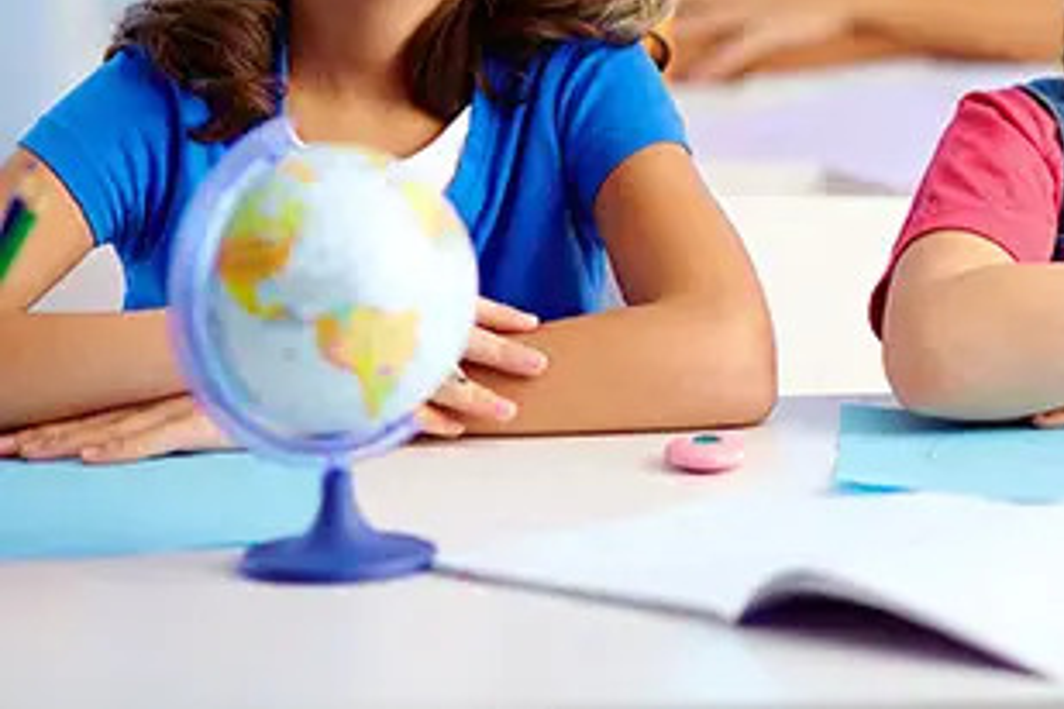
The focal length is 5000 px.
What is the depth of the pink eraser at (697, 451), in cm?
197.9
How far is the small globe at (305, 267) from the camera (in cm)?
177.4
